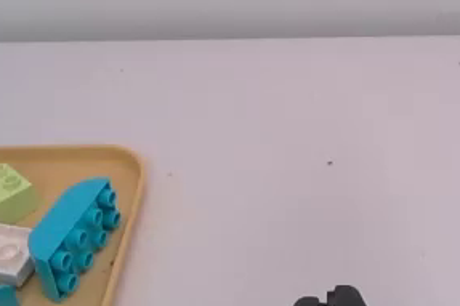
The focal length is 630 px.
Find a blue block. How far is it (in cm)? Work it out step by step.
Pixel: (74, 229)
Endpoints: (40, 280), (107, 180)
Size in the image = √((107 - 40)² + (280 - 180)²) = 120 px
Actual size ≈ 6.2 cm
Depth = focal length × actual size / size in the image = 630 × 6.2 / 120 = 32.5 cm
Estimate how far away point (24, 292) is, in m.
0.324
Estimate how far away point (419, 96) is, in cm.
48.9
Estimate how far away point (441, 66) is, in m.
0.529
